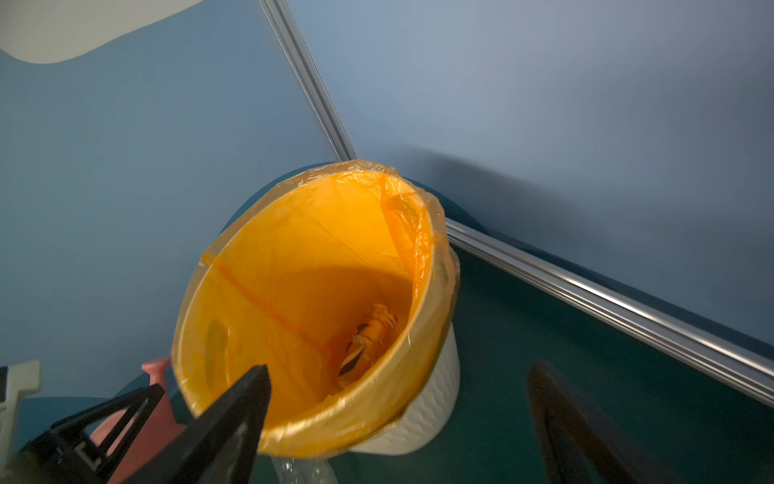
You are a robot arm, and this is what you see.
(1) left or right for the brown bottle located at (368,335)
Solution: Left.
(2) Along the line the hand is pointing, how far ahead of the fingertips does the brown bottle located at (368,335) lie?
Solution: 23.7 cm.
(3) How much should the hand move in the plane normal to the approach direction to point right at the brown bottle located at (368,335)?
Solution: Left by 3.5 cm, down by 22.8 cm.
